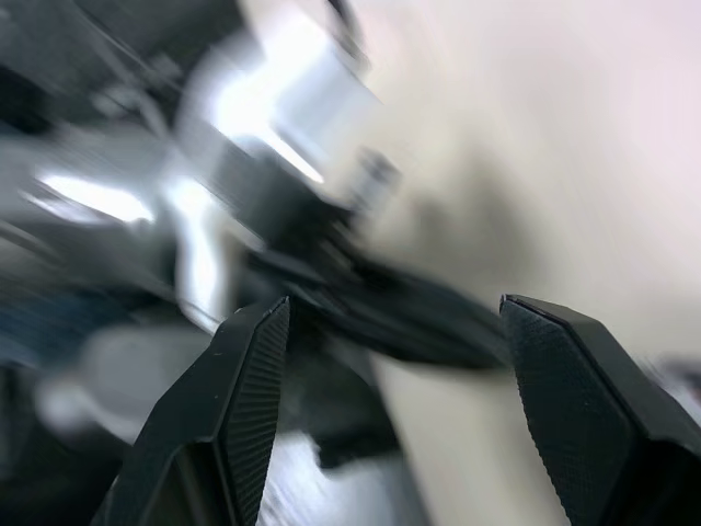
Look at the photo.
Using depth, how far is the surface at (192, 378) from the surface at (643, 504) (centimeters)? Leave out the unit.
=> 6.8
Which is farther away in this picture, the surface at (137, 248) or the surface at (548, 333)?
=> surface at (137, 248)
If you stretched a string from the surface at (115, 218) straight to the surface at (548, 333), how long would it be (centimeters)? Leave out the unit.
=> 17.1
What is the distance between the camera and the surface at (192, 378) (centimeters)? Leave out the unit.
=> 6.6
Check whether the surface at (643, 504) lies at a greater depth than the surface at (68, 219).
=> no
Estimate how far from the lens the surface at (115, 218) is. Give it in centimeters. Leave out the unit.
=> 18.1
